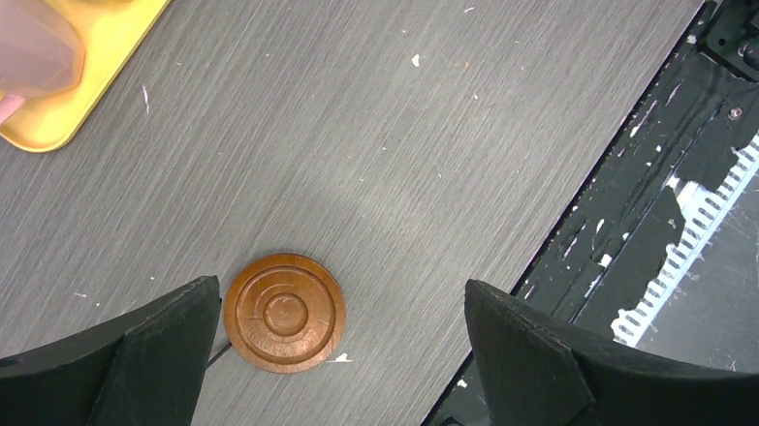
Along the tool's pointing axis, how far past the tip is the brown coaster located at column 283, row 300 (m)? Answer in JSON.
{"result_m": 0.116}
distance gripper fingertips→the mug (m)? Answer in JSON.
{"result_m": 0.296}
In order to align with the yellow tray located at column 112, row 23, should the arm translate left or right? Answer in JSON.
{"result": "left"}
